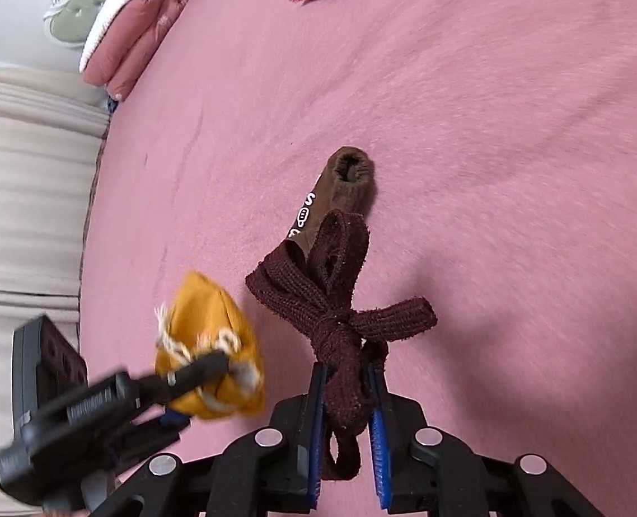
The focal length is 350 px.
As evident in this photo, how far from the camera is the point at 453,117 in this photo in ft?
0.69

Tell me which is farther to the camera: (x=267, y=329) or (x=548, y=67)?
(x=267, y=329)

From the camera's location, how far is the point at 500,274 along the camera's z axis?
17.8 cm

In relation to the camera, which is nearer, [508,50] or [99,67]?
[508,50]

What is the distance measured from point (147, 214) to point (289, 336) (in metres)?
0.49

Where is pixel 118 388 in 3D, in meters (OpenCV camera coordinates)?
(-0.119, 0.073, 0.167)

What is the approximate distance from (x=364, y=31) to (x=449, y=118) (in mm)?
152

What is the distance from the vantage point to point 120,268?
29.22 inches

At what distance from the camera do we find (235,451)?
70mm

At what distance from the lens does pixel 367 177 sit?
0.25 m

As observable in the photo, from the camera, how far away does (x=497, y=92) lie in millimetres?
189

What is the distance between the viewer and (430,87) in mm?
226

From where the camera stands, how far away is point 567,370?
0.14 m

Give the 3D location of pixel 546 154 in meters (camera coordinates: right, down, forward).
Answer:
(0.133, -0.065, 0.165)

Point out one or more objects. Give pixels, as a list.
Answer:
- pillows (139, 17)
- brown pouch (341, 201)

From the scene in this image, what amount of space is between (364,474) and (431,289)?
14.6 centimetres

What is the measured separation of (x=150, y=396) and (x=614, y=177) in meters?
0.30

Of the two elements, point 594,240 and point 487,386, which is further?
point 487,386
